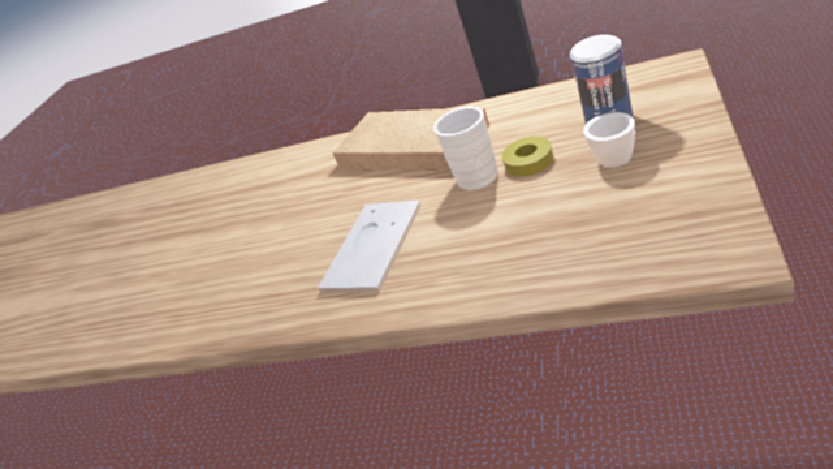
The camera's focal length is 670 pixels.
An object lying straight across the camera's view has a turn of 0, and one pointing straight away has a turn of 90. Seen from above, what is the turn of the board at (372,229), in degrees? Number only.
71

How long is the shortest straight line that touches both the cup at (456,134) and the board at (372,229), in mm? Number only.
60

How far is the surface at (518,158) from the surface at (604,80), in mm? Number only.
151

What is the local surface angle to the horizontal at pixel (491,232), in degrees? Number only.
0

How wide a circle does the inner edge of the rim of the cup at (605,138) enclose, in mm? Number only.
53

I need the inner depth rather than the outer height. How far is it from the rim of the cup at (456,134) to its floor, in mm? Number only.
90

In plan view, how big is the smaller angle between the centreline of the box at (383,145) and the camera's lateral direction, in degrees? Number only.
29

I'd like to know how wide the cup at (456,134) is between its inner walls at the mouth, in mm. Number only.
64

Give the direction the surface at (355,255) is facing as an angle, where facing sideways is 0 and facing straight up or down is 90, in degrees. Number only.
89

